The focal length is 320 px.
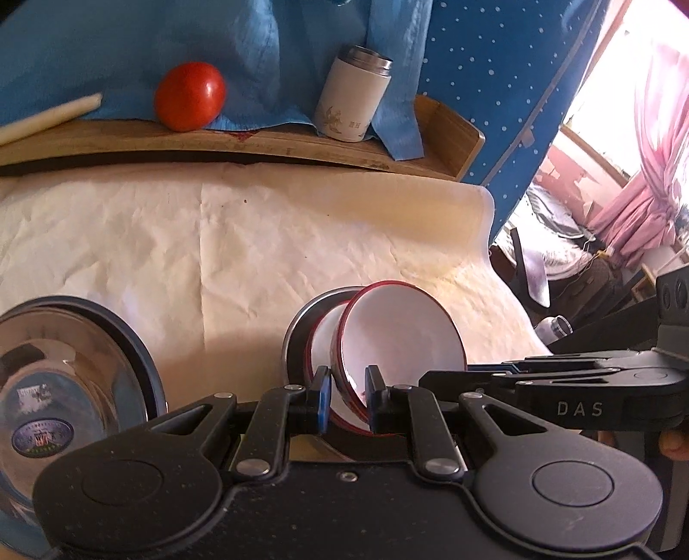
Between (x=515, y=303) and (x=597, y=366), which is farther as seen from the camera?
(x=515, y=303)

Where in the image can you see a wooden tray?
[448,138]

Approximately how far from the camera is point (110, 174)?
0.25m

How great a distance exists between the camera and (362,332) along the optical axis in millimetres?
175

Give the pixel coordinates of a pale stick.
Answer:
(48,119)

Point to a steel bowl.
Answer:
(65, 388)

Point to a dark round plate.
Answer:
(297,340)

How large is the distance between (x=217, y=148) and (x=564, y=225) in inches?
83.25

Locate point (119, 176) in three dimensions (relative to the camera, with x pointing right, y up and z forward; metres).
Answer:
(-0.237, 0.126, 0.256)

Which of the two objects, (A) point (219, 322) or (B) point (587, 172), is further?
(B) point (587, 172)

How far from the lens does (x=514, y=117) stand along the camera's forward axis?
0.41 meters

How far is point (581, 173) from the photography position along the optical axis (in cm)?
185.6

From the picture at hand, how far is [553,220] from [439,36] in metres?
1.82

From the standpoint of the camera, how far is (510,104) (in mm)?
391

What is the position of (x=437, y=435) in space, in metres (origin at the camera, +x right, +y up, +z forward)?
(0.022, -0.033, 0.071)

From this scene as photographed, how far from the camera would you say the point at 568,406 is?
103mm

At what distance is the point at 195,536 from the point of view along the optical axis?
3.8 centimetres

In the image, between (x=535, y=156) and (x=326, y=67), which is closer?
(x=326, y=67)

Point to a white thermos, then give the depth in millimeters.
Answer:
(351, 101), 300 millimeters

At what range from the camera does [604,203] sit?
174.6 cm

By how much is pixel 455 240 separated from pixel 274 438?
369 mm

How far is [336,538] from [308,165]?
0.35 meters

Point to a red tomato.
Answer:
[190,101]
